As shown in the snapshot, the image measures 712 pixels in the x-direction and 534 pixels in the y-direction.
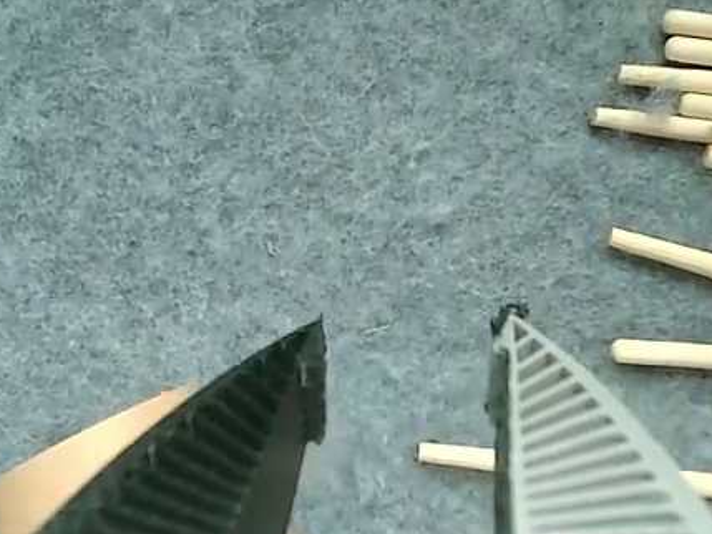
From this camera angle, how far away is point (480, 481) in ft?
0.627

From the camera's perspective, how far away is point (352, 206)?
7.45 inches

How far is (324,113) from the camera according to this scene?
18.9cm

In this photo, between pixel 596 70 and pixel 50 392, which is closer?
pixel 596 70

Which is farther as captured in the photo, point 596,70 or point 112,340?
point 112,340

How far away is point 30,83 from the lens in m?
0.198

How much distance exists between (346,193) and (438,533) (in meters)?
0.089

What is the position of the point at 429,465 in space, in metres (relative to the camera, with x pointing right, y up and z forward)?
(0.018, -0.050, 0.192)

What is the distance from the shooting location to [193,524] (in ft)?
0.295

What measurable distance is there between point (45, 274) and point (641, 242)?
6.01 inches

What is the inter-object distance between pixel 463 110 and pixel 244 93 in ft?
0.184

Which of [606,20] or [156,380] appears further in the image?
[156,380]

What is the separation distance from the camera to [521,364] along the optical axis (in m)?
0.120

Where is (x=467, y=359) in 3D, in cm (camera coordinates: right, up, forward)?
(2.8, -2.3, 18.9)

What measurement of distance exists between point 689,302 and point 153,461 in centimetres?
13.6

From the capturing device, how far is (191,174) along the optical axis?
7.64 inches

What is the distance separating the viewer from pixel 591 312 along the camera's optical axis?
0.605 feet

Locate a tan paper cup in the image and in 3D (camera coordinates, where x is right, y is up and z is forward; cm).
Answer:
(65, 473), at (-5.8, -4.1, 15.1)
